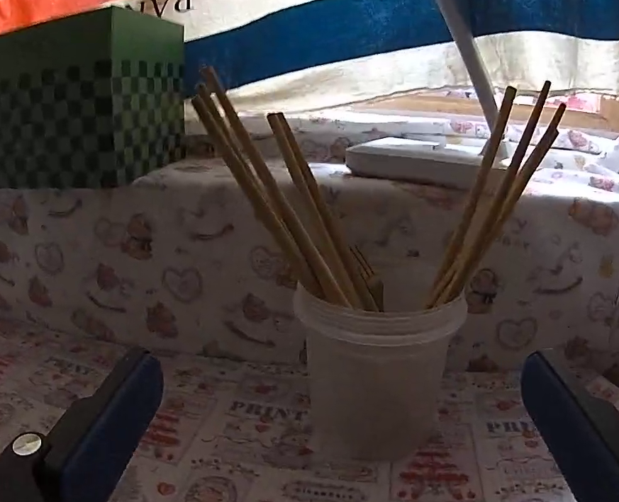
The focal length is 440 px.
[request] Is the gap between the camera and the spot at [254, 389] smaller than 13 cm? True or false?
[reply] false
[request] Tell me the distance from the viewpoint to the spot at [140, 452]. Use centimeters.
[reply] Estimated at 23.6 cm.
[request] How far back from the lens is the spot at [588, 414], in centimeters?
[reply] Estimated at 7.0 cm.
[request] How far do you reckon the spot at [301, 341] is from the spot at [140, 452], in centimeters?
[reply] Somewhere around 15.1 cm.
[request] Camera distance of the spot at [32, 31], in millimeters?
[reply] About 255 mm from the camera.
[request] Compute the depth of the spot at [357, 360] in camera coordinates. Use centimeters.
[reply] I'd estimate 21.2 cm.
